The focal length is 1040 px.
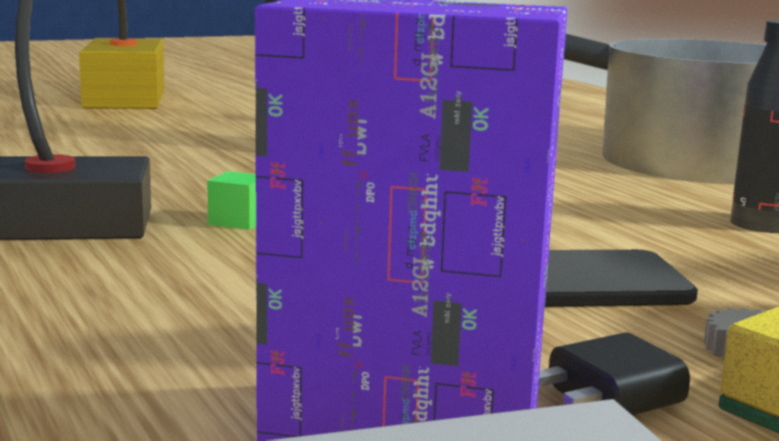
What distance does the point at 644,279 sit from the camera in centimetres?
56.3

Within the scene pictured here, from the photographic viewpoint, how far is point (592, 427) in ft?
0.922

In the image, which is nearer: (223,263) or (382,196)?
(382,196)

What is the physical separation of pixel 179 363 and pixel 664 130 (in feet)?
1.626

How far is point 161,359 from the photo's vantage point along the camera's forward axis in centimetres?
46.2

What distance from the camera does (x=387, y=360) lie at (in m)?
0.365

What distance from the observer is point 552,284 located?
1.808 feet

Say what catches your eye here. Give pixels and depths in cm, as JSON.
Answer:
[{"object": "pot", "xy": [671, 103], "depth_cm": 81.4}]

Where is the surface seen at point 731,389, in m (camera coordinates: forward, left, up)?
(0.425, -0.139, -0.069)

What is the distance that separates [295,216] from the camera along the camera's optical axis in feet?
1.172

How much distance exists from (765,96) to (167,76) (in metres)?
0.793

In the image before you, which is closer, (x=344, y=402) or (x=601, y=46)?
(x=344, y=402)

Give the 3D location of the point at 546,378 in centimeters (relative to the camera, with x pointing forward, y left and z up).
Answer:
(42.9, -6.4, -6.5)

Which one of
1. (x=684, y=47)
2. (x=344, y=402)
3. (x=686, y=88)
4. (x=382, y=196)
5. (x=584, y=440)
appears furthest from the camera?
(x=684, y=47)

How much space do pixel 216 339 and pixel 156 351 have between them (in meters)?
0.029

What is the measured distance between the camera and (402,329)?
0.360 metres

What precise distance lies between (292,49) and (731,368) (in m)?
0.222

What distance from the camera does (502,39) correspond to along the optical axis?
32.7 centimetres
